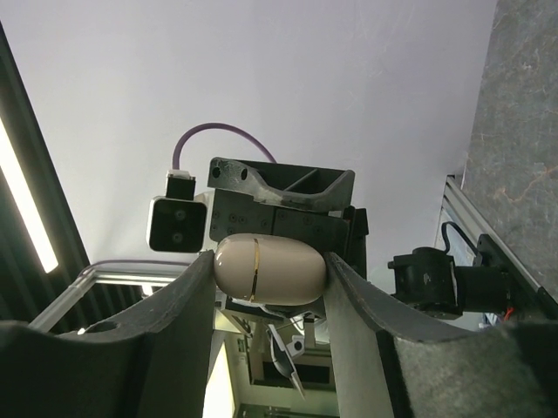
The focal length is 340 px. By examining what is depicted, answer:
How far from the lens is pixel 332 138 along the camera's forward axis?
2.338ft

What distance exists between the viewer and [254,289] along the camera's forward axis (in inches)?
5.05

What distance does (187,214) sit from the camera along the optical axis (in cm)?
27.1

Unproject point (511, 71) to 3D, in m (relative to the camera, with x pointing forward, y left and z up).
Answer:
(0.467, -0.324, 0.191)

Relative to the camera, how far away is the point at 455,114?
2.156 feet

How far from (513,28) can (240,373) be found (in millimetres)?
5151

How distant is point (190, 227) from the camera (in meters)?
0.274

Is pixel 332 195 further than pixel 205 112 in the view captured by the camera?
No

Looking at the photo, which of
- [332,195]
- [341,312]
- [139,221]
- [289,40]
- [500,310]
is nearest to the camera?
[341,312]

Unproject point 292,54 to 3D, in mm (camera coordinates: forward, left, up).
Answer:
(649, -29, 297)

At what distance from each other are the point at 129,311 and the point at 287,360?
2.540 ft

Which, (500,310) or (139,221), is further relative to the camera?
(139,221)

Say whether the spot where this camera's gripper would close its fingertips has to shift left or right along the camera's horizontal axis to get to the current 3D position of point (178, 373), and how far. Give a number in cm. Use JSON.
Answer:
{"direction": "left", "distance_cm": 2.1}

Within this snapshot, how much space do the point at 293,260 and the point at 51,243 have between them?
8.355 feet

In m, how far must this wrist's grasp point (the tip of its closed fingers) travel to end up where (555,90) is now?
0.414

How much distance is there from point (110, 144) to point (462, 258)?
781mm

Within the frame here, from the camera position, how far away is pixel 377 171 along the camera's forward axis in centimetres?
73.2

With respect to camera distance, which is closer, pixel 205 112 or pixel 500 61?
pixel 500 61

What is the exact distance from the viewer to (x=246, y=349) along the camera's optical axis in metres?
4.932

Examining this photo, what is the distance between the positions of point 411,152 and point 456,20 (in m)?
0.245

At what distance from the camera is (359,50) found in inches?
24.84

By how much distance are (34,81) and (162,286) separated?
56.8 cm

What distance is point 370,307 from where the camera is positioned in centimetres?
8.4

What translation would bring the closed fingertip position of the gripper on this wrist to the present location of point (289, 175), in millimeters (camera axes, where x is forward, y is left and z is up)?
(73, -9, 43)

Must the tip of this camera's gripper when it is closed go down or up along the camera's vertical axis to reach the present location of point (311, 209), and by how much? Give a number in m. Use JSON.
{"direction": "up", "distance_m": 0.021}

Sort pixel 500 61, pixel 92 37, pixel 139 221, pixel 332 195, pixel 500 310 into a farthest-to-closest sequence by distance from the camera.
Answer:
pixel 139 221 > pixel 92 37 > pixel 500 61 > pixel 500 310 > pixel 332 195

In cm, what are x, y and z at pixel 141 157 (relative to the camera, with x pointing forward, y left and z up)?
(79.0, 31.6, 12.2)
